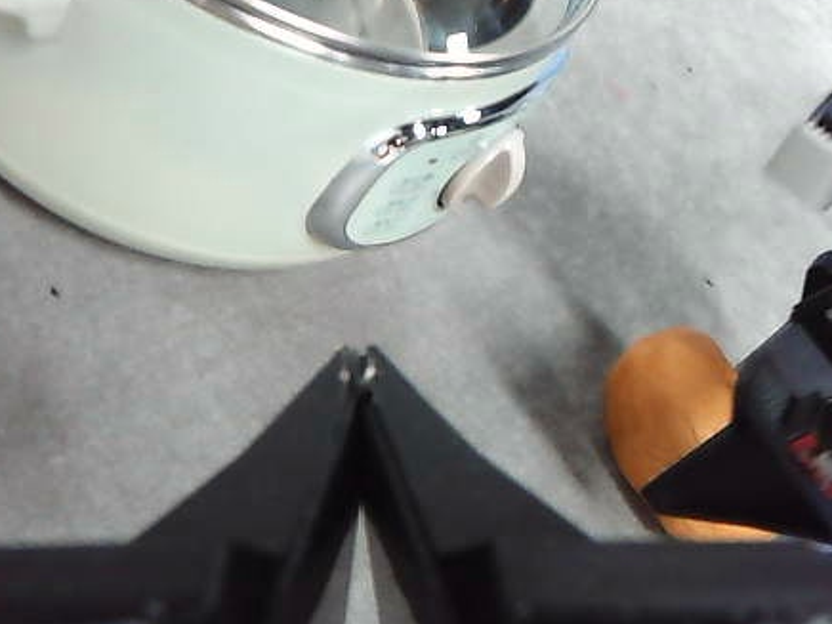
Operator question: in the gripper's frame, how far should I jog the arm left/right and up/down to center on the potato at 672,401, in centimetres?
right: 12.7 cm and down: 12.9 cm
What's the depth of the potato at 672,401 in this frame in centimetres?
around 35.3 cm
